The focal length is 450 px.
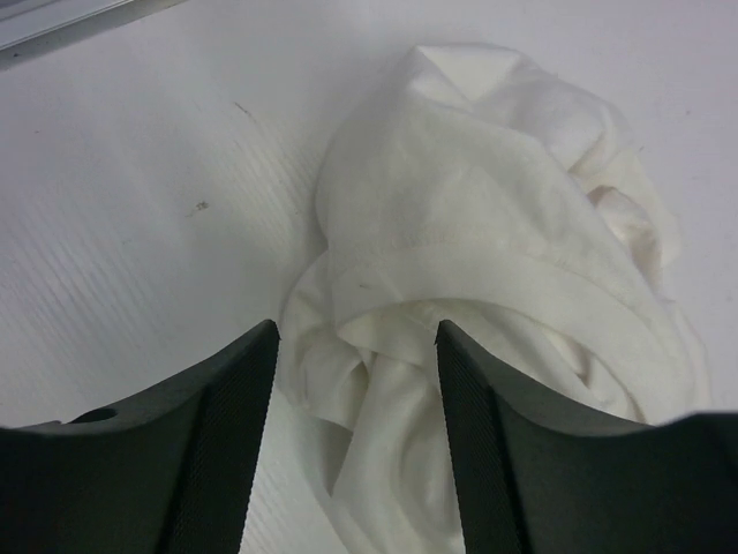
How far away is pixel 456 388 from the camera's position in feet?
0.404

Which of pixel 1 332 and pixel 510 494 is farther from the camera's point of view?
pixel 1 332

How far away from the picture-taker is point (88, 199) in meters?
0.192

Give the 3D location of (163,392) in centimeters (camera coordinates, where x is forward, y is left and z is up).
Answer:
(8.5, 4.1, -2.1)

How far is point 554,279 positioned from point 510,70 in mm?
115

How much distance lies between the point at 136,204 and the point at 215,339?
0.229 feet

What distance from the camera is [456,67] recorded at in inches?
8.20

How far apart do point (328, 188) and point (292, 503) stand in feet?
0.518

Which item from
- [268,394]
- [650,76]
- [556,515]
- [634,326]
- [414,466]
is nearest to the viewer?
[556,515]

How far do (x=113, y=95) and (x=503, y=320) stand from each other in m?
0.189

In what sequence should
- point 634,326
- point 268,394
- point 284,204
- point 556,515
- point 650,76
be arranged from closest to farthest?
1. point 556,515
2. point 268,394
3. point 634,326
4. point 284,204
5. point 650,76

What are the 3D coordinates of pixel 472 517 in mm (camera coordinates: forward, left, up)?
(101, -22, -54)

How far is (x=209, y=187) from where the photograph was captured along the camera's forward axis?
0.207m

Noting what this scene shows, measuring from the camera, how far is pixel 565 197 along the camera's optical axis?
0.537 ft

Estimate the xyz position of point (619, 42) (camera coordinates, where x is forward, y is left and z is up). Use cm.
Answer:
(27.9, -15.3, 14.9)

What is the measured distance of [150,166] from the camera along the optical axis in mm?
199

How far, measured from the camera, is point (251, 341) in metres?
0.121

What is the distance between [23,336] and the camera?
0.614ft

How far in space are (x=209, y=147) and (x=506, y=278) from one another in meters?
0.145

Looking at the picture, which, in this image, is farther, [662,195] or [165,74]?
[662,195]

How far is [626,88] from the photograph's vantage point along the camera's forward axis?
28.2cm

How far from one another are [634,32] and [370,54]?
0.180 m
